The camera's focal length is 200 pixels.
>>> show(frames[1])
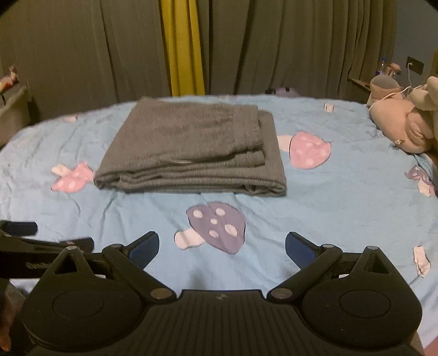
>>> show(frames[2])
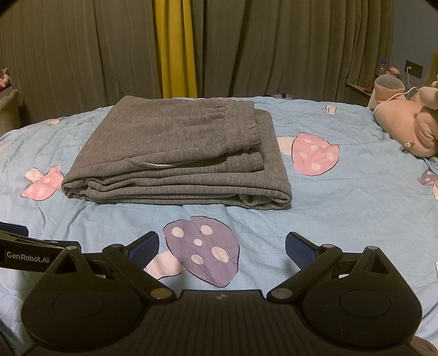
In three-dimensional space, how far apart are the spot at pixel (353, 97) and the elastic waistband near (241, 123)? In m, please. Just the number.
1.303
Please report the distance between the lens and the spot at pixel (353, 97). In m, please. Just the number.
1.094
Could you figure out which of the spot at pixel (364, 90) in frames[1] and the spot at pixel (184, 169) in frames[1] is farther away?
spot at pixel (364, 90) in frames[1]
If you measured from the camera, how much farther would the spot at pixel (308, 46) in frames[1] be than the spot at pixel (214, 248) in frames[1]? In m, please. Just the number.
0.759
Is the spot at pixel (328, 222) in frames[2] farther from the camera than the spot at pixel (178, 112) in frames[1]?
no
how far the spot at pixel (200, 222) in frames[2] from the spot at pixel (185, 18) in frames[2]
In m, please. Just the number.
1.160
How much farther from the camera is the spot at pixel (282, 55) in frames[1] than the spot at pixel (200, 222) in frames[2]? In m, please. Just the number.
0.858
